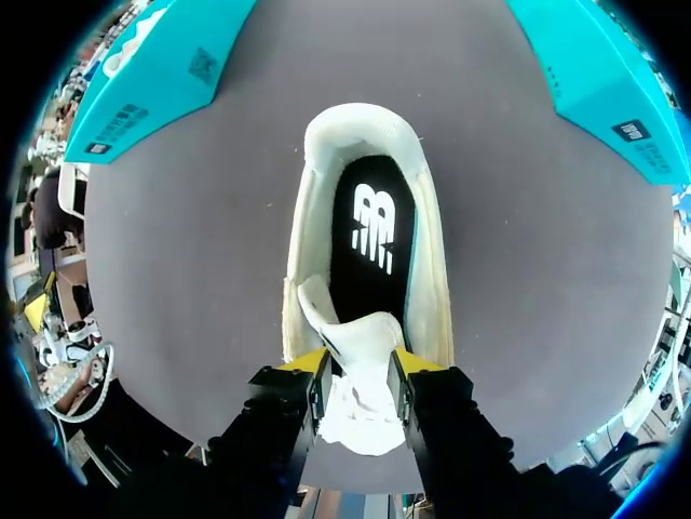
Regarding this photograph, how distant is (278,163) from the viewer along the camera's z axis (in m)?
0.19

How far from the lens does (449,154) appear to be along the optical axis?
17.2cm

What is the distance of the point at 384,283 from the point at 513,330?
160 mm

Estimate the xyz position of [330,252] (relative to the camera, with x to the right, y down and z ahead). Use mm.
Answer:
(-22, -9, 160)

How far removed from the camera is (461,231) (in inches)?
7.24

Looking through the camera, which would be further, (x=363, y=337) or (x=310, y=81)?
(x=310, y=81)

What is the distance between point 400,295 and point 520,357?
18.5cm

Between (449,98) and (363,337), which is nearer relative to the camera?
(363,337)

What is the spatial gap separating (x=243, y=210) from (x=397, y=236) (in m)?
0.15

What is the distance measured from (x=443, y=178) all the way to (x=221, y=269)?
23.4 centimetres

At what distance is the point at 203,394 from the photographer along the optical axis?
25.2cm

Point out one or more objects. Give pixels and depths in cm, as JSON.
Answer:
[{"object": "tongue", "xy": [356, 334], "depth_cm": 11.1}, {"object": "dark insole", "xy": [373, 233], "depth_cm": 15.2}]

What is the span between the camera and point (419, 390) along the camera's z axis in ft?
0.24

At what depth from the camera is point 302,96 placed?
0.562ft

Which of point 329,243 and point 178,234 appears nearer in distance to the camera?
point 329,243

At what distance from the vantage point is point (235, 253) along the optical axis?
0.20 metres

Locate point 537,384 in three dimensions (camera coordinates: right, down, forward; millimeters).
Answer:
(236, 159, 205)

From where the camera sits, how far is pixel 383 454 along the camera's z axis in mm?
241
